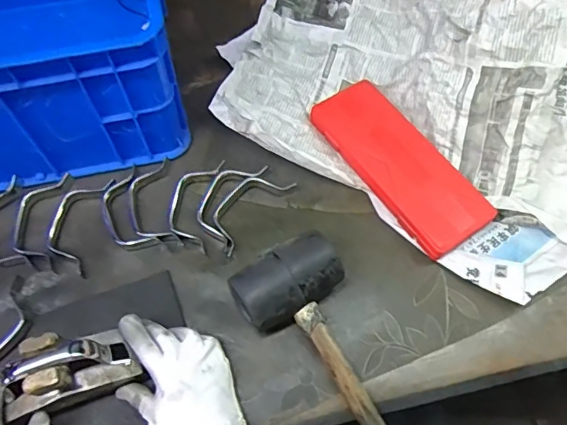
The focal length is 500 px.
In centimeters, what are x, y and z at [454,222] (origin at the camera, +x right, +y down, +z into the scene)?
(19.9, 1.1, 57.7)

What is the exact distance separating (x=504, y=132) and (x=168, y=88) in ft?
1.35

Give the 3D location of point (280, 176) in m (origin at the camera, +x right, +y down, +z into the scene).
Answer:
(-0.004, -0.046, 0.636)

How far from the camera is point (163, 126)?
0.61m

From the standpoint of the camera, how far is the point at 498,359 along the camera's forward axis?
54.8cm

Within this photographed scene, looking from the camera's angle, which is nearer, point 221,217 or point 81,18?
point 221,217

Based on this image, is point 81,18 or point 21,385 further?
point 81,18

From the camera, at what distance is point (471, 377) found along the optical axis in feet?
1.78

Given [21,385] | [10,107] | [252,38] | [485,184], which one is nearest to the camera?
[21,385]

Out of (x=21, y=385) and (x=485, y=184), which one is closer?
(x=21, y=385)

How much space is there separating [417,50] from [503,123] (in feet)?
0.50

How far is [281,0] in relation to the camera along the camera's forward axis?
0.75 meters

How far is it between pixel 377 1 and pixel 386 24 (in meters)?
0.04

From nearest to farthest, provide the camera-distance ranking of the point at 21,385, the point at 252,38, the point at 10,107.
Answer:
the point at 21,385 < the point at 10,107 < the point at 252,38

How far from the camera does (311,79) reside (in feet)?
2.30

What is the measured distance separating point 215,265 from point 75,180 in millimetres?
208

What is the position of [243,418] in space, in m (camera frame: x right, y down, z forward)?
(-0.041, 0.207, 0.498)

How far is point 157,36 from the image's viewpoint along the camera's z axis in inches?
19.54

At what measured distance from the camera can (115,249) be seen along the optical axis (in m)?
0.58

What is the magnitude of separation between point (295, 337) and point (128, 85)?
328 mm

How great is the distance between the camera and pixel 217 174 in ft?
2.04

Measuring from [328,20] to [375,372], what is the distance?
489 mm

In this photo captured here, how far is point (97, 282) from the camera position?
56.8 cm
